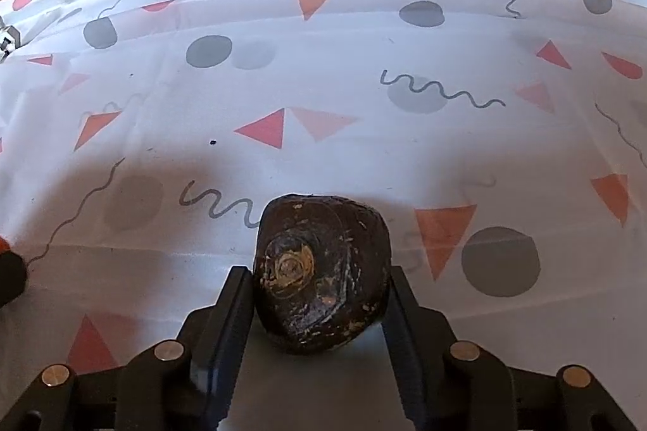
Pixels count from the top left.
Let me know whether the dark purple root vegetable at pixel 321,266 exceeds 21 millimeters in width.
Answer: yes
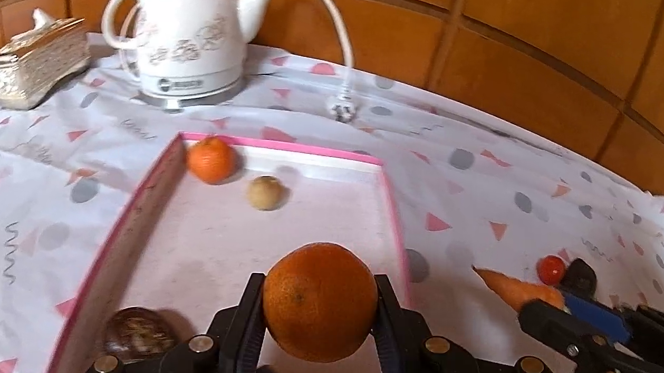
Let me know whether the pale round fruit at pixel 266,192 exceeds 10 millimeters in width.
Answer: yes
